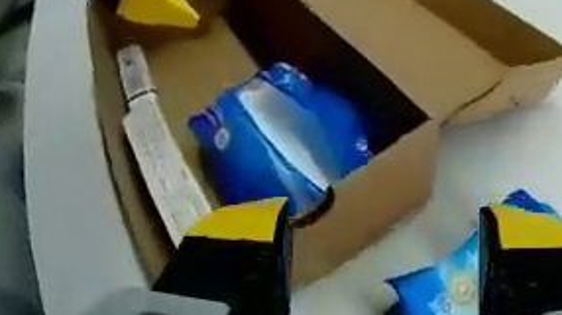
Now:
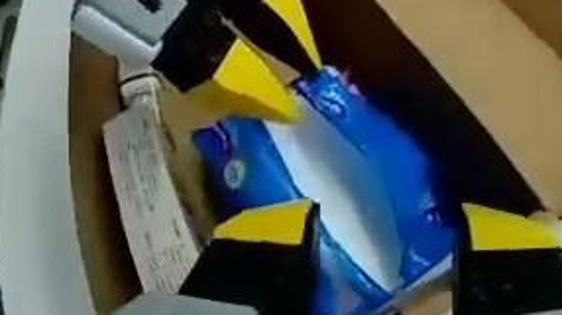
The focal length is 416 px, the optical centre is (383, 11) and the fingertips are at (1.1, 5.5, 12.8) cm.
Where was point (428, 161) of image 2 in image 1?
[356, 112]
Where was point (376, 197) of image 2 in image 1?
[320, 140]
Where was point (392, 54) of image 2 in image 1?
[329, 48]
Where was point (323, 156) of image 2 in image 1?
[283, 117]
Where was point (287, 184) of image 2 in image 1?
[259, 137]
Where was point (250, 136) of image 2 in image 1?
[231, 111]
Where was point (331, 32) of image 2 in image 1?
[283, 40]
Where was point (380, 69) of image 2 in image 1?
[319, 58]
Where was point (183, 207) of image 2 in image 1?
[186, 161]
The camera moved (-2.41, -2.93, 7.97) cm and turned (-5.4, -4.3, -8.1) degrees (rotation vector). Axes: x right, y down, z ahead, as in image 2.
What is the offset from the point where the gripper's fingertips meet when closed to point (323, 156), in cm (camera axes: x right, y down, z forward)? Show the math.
Match in image 1: (283, 117)
Lens distortion: small
Without the rotation = (283, 117) rotated by (5.4, 4.3, 8.1) degrees = (306, 63)
Disparity in y = 63 - 156 = -93 px
Pixels from centre = 63 - 11 = 52 px
Depth = (focal length × move down - pixels from centre × move ahead) / disparity = (416 × (-2.93) - 52 × 7.97) / (-93) = (-1218.88 - 414.44) / (-93) = -1633.32 / (-93) = 17.6 cm
Right of the camera ≈ -2.7 cm
Down from the camera ≈ 6.4 cm
Offset = (right, down, depth) - fingertips = (-2.7, 6.4, 17.6) - (1.1, 5.5, 12.8) = (-3.8, 0.9, 4.8) cm
Between the fingers? no
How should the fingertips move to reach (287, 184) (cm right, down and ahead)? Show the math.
Match in image 1: (259, 137)
Lens distortion: significant, but it mostly cancels in the depth
Without the rotation = (259, 137) rotated by (5.4, 4.3, 8.1) degrees = (281, 78)
Disparity in y = 78 - 184 = -106 px
Pixels from centre = 78 - 11 = 67 px
Depth = (focal length × move down - pixels from centre × move ahead) / disparity = (416 × (-2.93) - 67 × 7.97) / (-106) = (-1218.88 - 533.99) / (-106) = -1752.87 / (-106) = 16.5 cm
Right of the camera ≈ -4.1 cm
Down from the camera ≈ 7.4 cm
Offset = (right, down, depth) - fingertips = (-4.1, 7.4, 16.5) - (1.1, 5.5, 12.8) = (-5.2, 1.9, 3.7) cm
Between the fingers? no
